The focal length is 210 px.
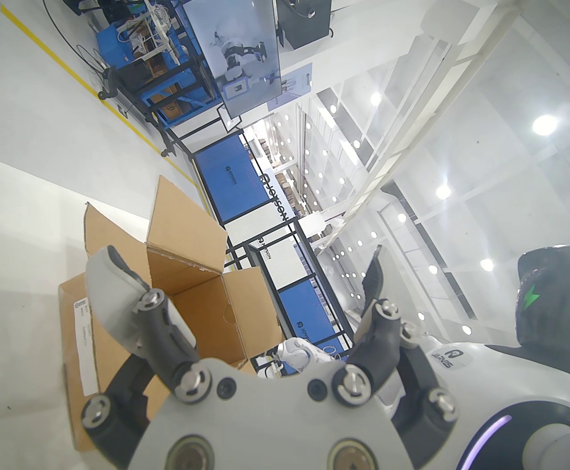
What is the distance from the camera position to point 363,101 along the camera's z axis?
15.712 feet

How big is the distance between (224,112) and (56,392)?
3.42m

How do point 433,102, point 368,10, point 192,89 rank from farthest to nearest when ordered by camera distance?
point 433,102, point 368,10, point 192,89

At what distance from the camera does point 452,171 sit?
13.653ft

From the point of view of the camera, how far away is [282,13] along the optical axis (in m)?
2.64

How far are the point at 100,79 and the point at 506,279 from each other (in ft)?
21.89

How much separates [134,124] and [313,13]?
9.243 ft

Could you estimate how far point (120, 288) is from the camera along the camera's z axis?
0.274 ft

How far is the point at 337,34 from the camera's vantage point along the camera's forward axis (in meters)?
3.12

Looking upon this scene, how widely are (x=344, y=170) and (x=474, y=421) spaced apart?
6.18m

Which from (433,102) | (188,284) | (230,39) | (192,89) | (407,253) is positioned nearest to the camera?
(188,284)

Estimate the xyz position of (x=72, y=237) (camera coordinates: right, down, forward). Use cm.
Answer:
(-37.3, -0.4, 37.9)

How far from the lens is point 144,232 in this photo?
60.7 centimetres

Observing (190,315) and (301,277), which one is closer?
(190,315)

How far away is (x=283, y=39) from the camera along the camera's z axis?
305.1 cm

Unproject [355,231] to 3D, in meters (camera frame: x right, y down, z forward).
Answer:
(2.542, -0.233, 6.495)

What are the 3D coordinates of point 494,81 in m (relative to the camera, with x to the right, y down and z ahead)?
(3.801, -2.704, 3.217)

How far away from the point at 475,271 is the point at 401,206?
2191 mm

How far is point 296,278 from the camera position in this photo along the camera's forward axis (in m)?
3.37

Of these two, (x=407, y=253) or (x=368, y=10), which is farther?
(x=407, y=253)

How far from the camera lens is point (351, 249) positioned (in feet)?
21.31

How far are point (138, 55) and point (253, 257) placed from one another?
2.65 metres
